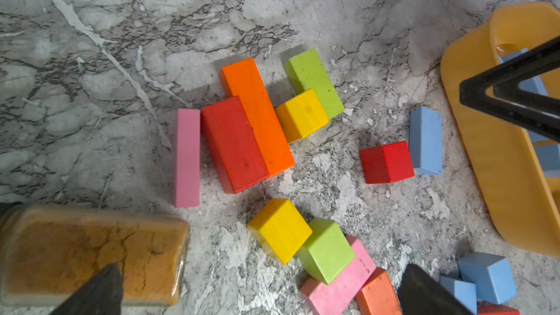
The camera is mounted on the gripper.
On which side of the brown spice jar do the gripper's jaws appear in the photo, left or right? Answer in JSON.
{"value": "right"}
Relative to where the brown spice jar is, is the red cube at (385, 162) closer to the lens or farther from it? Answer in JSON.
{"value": "farther"}
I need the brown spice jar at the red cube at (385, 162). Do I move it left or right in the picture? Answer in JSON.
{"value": "right"}
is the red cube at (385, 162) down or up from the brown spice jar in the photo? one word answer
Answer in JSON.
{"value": "up"}
